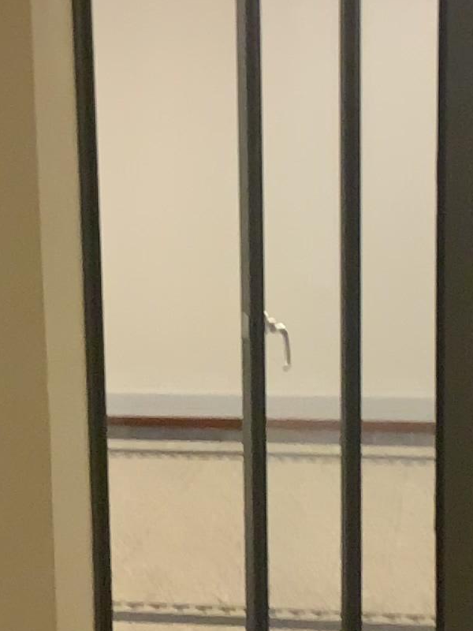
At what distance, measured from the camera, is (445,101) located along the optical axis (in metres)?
2.62

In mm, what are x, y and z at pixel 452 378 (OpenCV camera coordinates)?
(475, 140, 2757)

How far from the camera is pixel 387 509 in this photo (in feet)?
13.5

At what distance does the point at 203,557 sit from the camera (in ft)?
14.0

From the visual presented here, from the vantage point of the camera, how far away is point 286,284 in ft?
11.5

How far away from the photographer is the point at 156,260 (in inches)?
115

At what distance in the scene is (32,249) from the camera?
8.53ft

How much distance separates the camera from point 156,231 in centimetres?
291

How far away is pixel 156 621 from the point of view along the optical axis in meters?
4.03

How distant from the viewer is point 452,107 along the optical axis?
2625 mm
